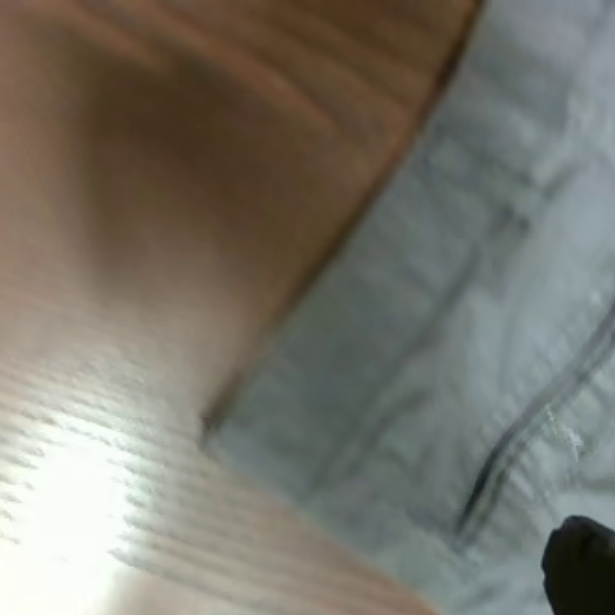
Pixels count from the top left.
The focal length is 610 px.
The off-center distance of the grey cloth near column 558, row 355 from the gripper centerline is twelve centimetres right.
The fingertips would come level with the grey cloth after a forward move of fourteen centimetres.
